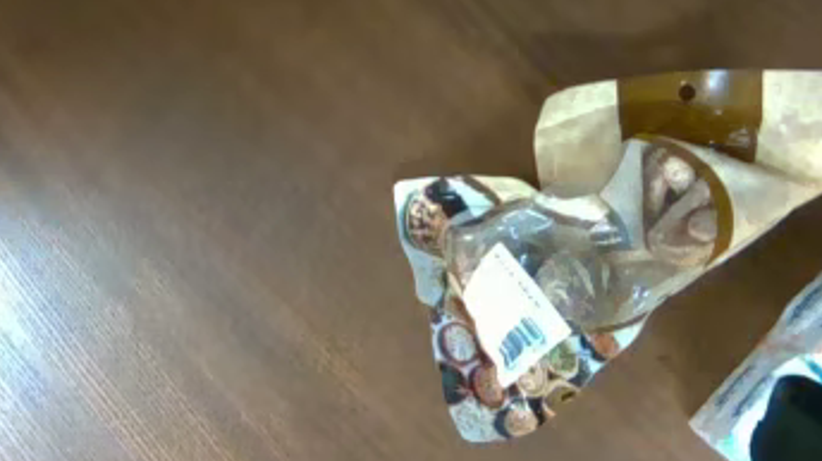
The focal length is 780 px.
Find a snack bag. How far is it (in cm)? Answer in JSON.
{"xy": [682, 154], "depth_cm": 35.0}
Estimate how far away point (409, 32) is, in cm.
42.8
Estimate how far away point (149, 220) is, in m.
0.430
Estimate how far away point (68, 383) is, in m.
0.420
